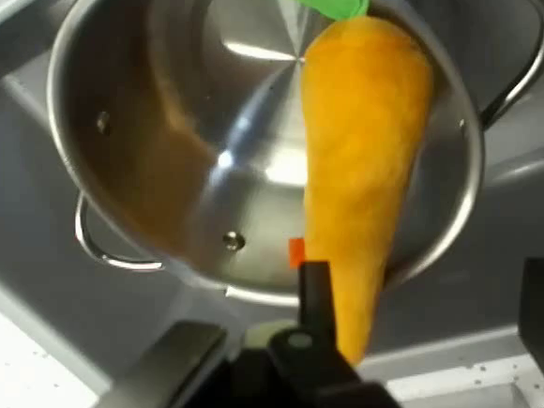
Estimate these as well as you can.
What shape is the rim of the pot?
Round, like a circle
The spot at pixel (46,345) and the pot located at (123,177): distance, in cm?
8.9 cm
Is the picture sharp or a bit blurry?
The picture is a bit blurry, with soft edges and little fine detail.
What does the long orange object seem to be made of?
It seems to be made of soft, plush fabric.
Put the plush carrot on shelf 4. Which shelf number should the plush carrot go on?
The plush carrot should go on shelf 4.
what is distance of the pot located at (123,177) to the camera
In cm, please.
It's roughly 23.7 cm from the lens.
